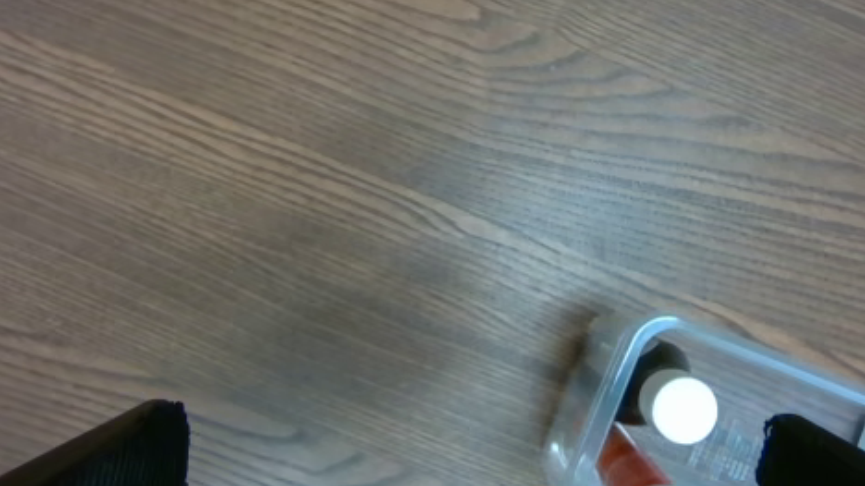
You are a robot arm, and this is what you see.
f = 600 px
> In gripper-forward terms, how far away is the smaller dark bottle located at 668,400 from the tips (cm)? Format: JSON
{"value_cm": 13.1}
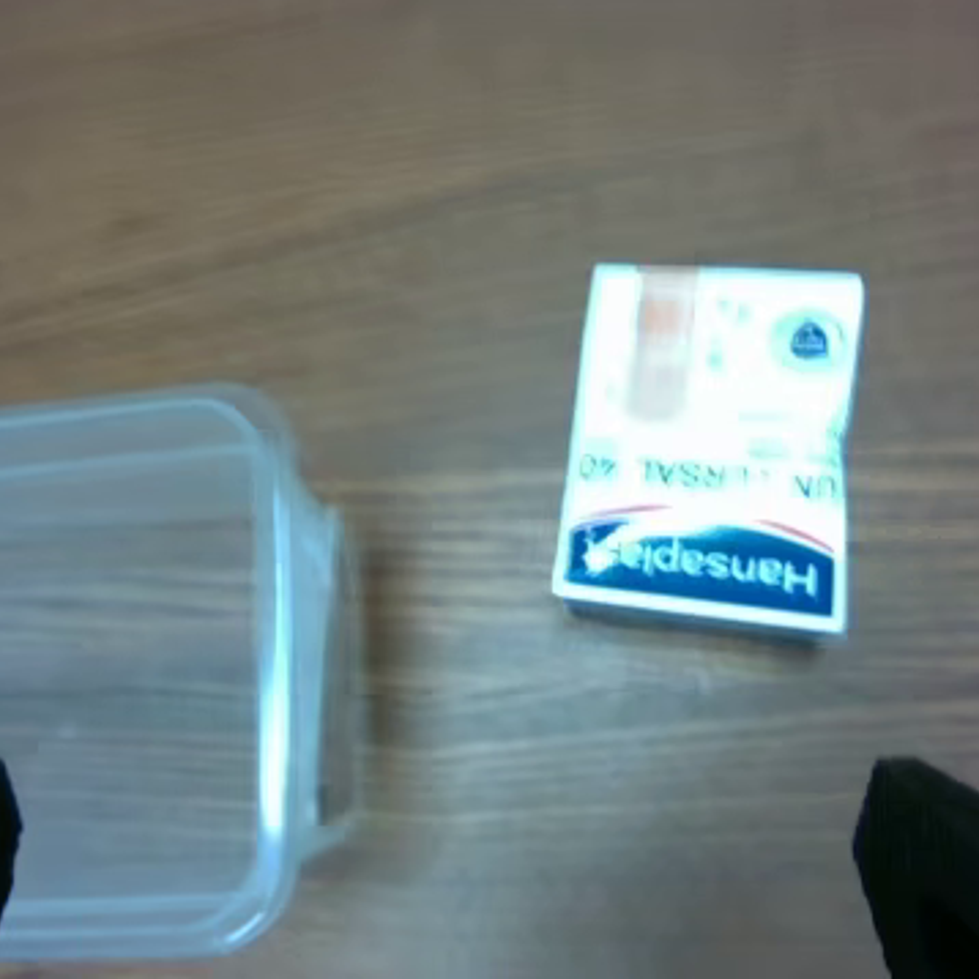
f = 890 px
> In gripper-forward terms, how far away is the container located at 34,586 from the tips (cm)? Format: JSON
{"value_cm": 21.5}
